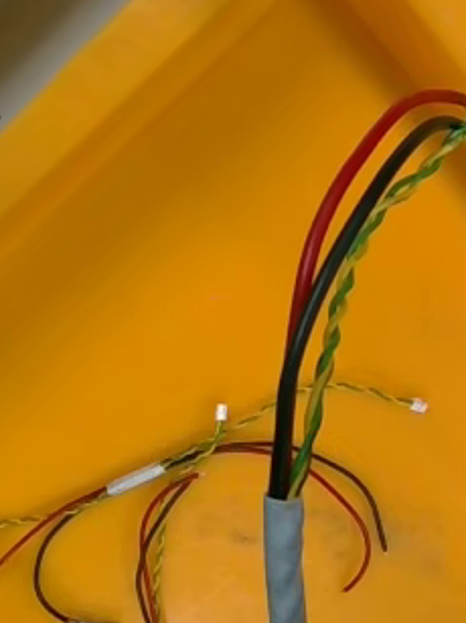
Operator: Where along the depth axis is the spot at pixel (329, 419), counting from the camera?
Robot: 0.295 m
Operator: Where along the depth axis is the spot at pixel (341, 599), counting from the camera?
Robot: 0.318 m
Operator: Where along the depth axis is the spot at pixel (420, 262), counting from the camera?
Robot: 0.278 m
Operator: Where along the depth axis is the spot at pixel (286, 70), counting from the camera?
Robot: 0.263 m
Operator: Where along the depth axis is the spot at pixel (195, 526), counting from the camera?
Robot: 0.312 m
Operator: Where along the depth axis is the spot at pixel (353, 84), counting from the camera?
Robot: 0.263 m
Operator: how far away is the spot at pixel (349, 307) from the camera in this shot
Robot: 0.283 m
